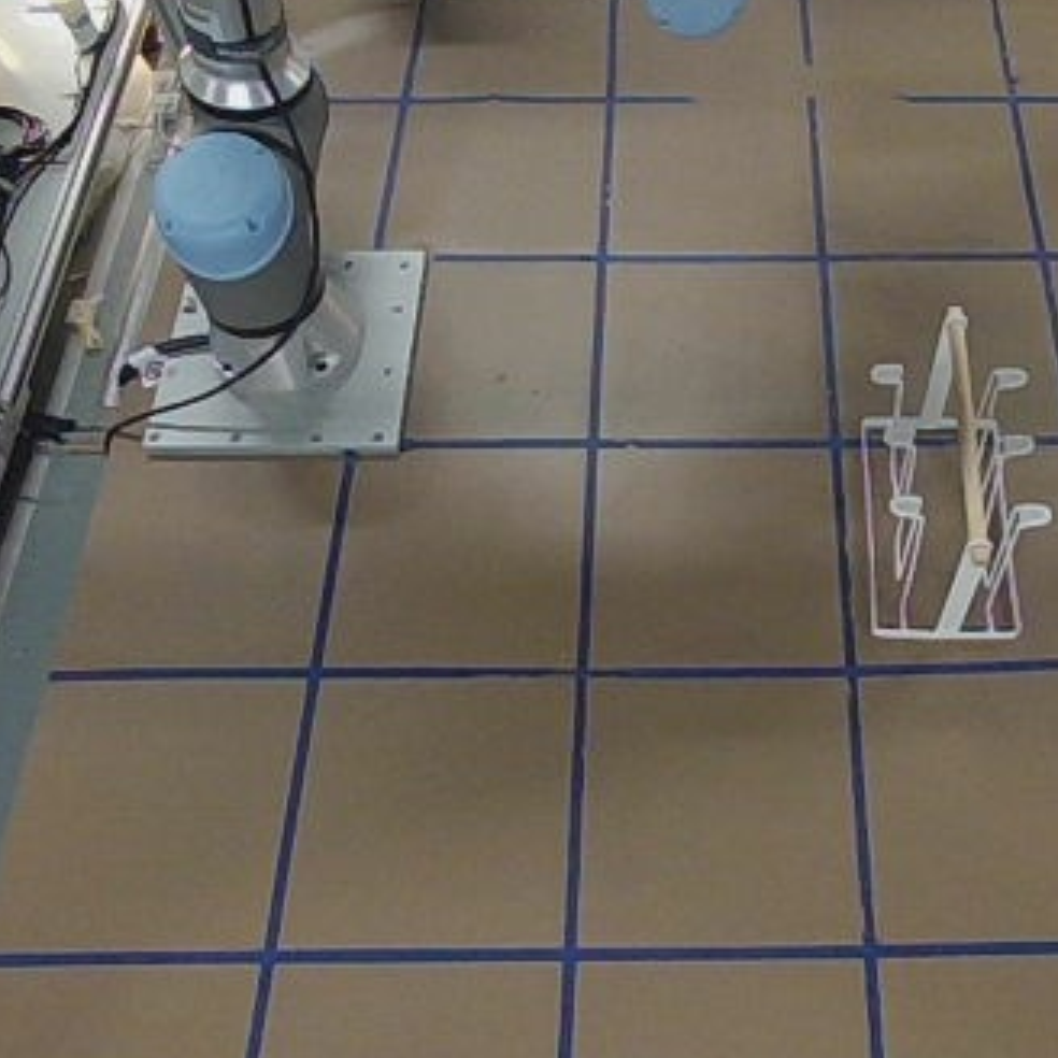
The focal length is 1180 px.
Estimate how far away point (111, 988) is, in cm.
93.3
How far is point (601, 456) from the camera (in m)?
1.174
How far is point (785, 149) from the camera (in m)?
1.374
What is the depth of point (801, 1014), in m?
0.923
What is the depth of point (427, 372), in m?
1.226
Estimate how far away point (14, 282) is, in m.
2.130
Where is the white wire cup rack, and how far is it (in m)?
(943, 524), 1.132 m
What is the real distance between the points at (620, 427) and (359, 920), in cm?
51.3
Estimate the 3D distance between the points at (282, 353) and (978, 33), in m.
0.928
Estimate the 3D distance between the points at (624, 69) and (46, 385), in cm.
133.9
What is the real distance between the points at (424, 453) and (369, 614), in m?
0.179
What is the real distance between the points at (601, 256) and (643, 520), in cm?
33.6
